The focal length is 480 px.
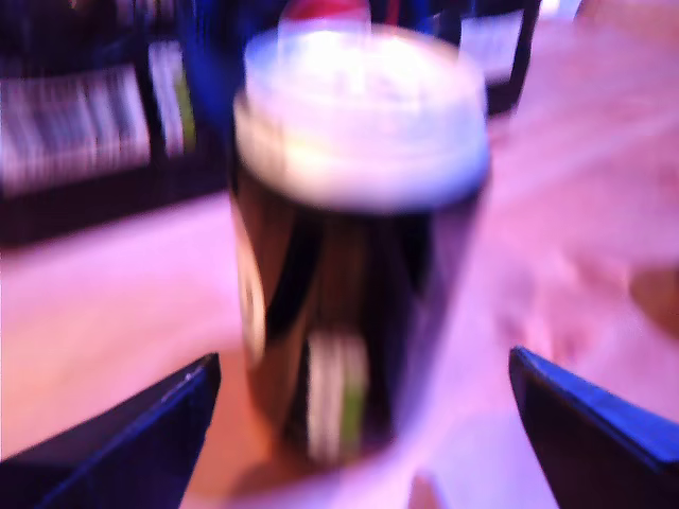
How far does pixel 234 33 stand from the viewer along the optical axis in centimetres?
22.8

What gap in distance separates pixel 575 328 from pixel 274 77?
0.578 feet

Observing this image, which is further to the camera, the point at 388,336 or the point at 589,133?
the point at 589,133

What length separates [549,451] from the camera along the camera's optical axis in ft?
0.364

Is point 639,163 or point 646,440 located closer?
point 646,440

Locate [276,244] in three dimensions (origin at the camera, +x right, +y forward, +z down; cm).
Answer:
(-1.5, 10.4, -0.3)

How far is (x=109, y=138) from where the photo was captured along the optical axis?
0.218m

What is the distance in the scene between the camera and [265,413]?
15.9cm

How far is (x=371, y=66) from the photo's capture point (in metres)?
0.104

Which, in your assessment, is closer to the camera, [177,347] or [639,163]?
[177,347]

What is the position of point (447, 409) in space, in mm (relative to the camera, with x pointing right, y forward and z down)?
(37, 176, 55)

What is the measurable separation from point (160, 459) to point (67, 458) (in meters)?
0.024

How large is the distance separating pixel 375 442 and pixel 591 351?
10.6 centimetres

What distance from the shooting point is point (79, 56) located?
0.196m

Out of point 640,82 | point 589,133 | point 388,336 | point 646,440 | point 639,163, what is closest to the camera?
point 646,440

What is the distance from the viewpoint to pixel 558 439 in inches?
4.20

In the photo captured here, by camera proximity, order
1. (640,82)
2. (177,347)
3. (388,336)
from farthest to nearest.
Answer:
(640,82)
(177,347)
(388,336)

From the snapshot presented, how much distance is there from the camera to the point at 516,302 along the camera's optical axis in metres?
0.221

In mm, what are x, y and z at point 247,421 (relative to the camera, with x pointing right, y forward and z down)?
(-34, 167, 56)

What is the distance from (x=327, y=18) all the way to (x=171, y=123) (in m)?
0.098

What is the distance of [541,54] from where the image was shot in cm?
52.0

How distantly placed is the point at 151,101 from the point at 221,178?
0.178 ft

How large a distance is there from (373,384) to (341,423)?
20mm
